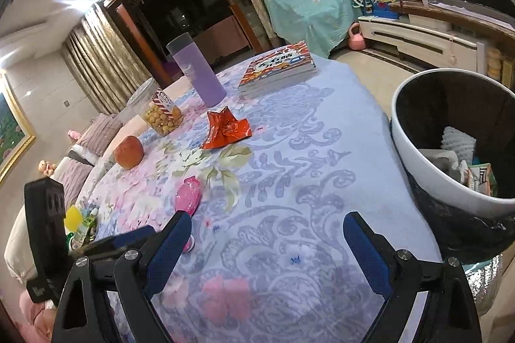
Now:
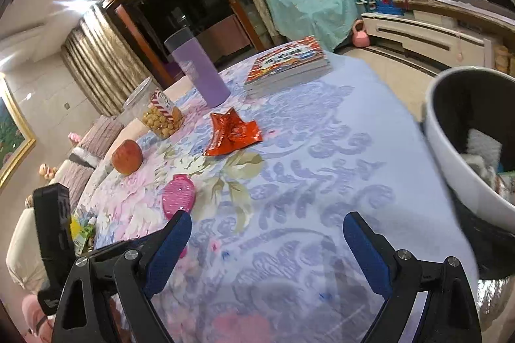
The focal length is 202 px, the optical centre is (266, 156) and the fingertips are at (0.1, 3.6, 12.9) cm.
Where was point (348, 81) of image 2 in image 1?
[330, 84]
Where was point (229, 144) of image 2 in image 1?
[223, 139]
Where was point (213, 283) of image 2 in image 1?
[205, 253]
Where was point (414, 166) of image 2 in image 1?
[376, 155]
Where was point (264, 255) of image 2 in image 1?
[248, 228]
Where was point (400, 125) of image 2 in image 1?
[369, 121]
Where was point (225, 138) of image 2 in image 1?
[219, 133]
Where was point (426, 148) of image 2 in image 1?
[389, 141]
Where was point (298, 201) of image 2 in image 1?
[277, 184]
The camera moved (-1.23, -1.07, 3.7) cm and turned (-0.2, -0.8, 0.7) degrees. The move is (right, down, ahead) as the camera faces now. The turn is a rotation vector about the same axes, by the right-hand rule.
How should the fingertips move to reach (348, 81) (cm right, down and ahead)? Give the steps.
Same point in image 1: (330, 84)
Lens distortion: too large to triangulate
Depth by eye ≈ 25.9 cm
Right of the camera ≈ 11.9 cm
Down from the camera ≈ -10.8 cm
From the fingertips = (right, down, depth) − fingertips = (11.9, -10.8, 25.9) − (0.1, 3.6, 12.9) = (11.8, -14.4, 13.0) cm
Is that point where the fingertips would close? no
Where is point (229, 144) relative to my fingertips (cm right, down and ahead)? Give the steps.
Same point in image 1: (223, 139)
Lens distortion: small
With the camera's turn undone = (223, 139) rotated by (0.2, 0.8, -0.7) degrees = (226, 139)
Parallax in y = 139 − 144 = -5 px, too small to triangulate
Depth by eye ≈ 25.8 cm
Right of the camera = (x − centre x) × depth ÷ focal length = (229 − 266) × 25.8 ÷ 202 = -4.7 cm
Down from the camera = (y − centre y) × depth ÷ focal length = (144 − 156) × 25.8 ÷ 202 = -1.5 cm
From the fingertips = (right, down, depth) − fingertips = (-4.7, -1.5, 25.8) − (0.1, 3.6, 12.9) = (-4.8, -5.1, 12.9) cm
Is that point where the fingertips would close? no
